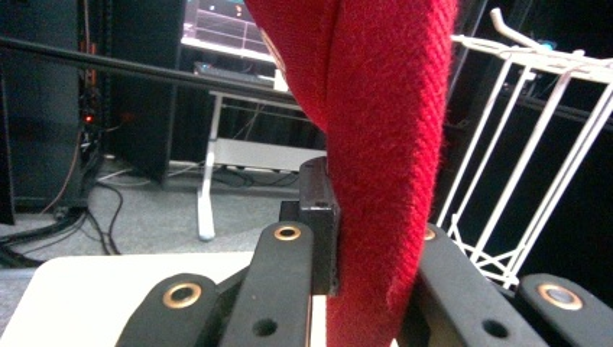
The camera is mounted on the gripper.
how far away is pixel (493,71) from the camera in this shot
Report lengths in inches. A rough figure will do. Close to 54 in.
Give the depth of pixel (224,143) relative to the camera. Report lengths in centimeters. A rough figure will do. Estimated at 170 cm.
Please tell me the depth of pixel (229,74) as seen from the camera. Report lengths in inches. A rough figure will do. I'd estimate 54 in.
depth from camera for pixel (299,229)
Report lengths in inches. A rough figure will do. I'd estimate 3 in.
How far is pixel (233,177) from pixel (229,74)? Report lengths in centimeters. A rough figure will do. I'd say 90 cm.
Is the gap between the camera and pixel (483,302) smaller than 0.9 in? Nope
